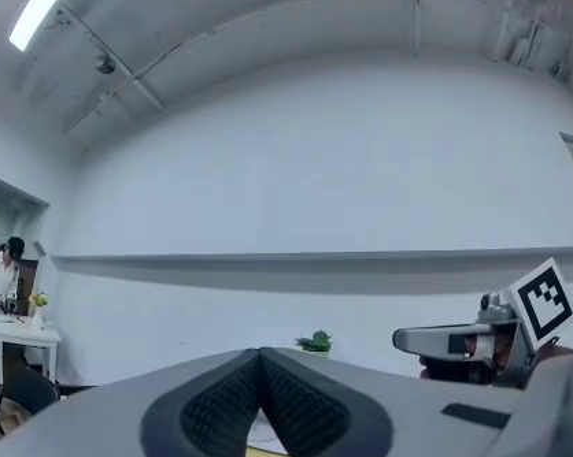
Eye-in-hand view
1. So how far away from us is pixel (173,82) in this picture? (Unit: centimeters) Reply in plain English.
I'd estimate 152 cm.
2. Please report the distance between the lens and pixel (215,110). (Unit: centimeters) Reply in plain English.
138 cm, roughly.
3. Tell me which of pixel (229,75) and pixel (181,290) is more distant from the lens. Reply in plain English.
It would be pixel (229,75).
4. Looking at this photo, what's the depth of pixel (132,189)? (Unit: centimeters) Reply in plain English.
Close to 132 cm.
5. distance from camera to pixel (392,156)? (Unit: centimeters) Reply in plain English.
It's 91 cm away.
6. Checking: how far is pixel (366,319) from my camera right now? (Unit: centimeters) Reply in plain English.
80 cm, roughly.
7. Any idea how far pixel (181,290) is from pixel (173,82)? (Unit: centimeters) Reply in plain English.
About 181 cm, straight-line.
